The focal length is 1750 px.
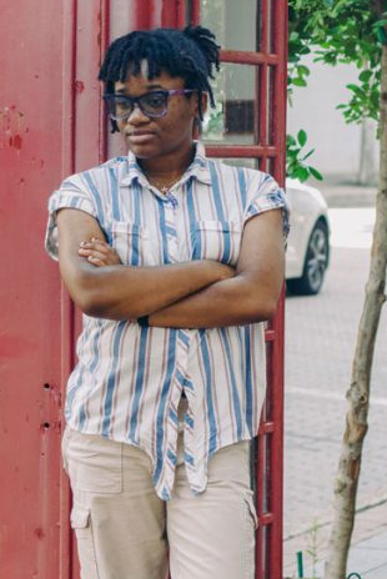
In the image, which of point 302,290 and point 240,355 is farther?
point 302,290

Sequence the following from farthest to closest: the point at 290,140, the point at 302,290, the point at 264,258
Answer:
the point at 302,290
the point at 290,140
the point at 264,258

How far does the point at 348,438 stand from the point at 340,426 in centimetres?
458

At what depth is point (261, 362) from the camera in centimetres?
426

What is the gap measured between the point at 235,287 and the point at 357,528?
462cm

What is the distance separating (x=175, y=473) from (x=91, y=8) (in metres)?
1.22

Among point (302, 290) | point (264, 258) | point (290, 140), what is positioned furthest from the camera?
point (302, 290)

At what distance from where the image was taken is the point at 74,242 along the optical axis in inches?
160

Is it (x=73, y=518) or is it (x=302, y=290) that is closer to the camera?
(x=73, y=518)

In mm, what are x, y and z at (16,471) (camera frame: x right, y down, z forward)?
(-464, 477, 4592)

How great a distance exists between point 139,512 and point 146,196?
748 mm

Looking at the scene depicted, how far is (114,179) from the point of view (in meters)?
4.17

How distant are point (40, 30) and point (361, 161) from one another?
3175 centimetres

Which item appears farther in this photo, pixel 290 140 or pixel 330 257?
pixel 330 257

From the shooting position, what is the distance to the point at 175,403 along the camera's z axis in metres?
4.07

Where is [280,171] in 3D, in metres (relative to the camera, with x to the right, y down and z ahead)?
(0.25, -0.34, 5.01)

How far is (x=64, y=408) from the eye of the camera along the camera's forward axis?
4445 millimetres

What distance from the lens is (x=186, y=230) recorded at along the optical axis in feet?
13.5

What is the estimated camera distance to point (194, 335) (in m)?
4.09

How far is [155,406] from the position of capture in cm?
408

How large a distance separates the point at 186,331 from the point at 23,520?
0.83 metres

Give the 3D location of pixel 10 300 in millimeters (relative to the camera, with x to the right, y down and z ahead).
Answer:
(-480, 28, 4587)

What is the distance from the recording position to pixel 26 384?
4.57m
